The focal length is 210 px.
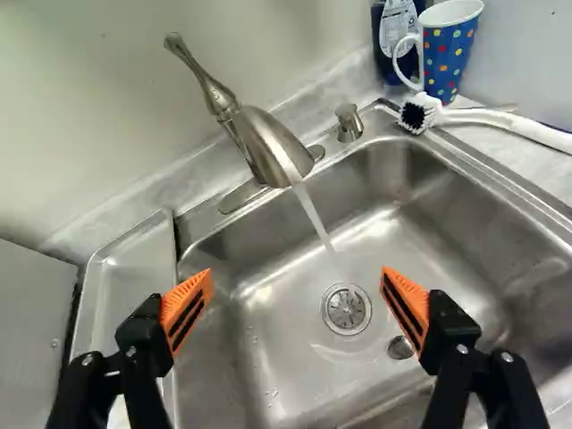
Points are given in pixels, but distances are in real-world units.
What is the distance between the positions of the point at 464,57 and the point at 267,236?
480 millimetres

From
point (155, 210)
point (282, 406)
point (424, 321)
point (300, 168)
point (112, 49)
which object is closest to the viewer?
point (424, 321)

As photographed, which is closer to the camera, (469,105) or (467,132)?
(467,132)

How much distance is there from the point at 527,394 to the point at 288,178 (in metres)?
0.191

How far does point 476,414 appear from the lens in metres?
0.286

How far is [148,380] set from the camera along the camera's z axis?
0.092m

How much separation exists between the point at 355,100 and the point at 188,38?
0.348 m

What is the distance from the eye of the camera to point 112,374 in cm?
10.1

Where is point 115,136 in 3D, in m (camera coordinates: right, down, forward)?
(-0.328, -0.159, 0.388)

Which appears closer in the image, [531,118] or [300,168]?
[300,168]

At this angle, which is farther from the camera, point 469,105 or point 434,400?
point 469,105

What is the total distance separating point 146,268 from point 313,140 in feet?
1.497

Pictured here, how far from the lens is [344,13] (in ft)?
1.279

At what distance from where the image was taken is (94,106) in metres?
0.347

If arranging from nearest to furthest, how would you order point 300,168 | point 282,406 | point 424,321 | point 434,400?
point 434,400
point 424,321
point 300,168
point 282,406

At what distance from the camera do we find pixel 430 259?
46.9cm

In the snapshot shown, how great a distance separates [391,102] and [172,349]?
0.569m

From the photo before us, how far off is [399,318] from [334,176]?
1.145 feet

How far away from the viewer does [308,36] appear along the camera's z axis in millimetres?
396

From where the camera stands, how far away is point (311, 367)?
45.3 centimetres

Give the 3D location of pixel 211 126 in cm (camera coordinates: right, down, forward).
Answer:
(-17.0, -19.9, 43.9)

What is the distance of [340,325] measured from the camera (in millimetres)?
477

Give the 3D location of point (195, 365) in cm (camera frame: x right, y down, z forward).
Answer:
(-16.4, 23.8, 35.2)
